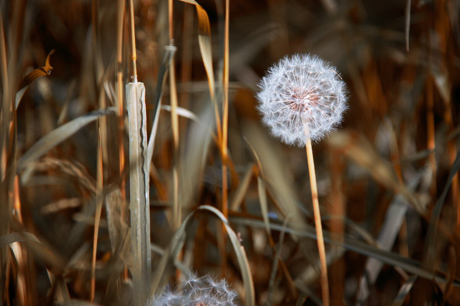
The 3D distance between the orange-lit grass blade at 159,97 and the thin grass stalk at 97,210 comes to 6.1 cm.
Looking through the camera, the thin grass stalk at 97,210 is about 18.5 cm away.
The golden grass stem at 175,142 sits 21.3 cm from the camera.
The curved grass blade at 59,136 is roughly 0.7 cm across.
